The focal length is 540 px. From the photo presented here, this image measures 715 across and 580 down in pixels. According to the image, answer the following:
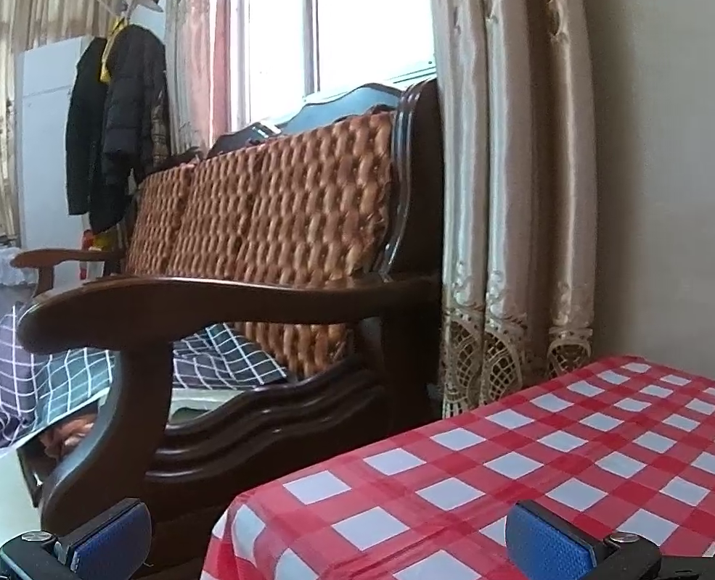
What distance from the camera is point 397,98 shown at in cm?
88.9

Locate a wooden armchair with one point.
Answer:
(214, 322)

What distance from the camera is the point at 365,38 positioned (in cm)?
124.5

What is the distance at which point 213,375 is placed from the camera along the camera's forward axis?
2.857 ft

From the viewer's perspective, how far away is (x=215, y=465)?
0.641m

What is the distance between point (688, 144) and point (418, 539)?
0.603m

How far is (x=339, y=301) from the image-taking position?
69.7 cm

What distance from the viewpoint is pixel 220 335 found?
1.073 metres

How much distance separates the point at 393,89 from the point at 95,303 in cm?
63.5

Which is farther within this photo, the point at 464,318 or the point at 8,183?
the point at 8,183

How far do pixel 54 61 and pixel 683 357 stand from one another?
3.052 m

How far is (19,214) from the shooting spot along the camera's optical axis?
8.867 ft

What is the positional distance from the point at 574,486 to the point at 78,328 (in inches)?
18.56

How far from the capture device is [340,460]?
0.362 meters

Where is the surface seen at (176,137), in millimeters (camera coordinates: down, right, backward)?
(-592, -667, -1910)

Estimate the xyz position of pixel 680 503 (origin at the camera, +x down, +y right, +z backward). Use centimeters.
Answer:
(13.1, 21.5, -29.0)

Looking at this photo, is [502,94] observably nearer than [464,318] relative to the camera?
Yes
